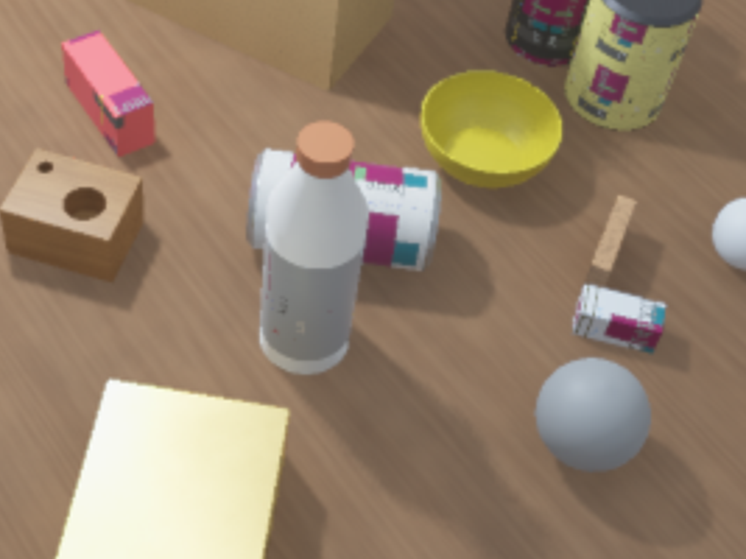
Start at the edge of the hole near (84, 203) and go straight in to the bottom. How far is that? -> 2.4 cm
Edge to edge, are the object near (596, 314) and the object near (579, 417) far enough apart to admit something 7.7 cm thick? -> no
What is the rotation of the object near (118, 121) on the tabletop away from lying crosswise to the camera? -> 56 deg
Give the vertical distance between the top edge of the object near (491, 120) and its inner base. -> 3.7 cm
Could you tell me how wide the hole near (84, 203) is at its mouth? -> 2.9 cm
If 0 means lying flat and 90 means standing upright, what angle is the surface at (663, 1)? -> 0 deg
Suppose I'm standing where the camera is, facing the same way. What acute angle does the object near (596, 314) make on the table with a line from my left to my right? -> 13 deg
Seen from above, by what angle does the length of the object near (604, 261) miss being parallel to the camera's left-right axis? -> 68 deg
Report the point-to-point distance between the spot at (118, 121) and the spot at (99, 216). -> 9.3 cm
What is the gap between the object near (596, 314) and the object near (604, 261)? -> 1.1 cm
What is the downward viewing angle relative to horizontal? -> 52 deg
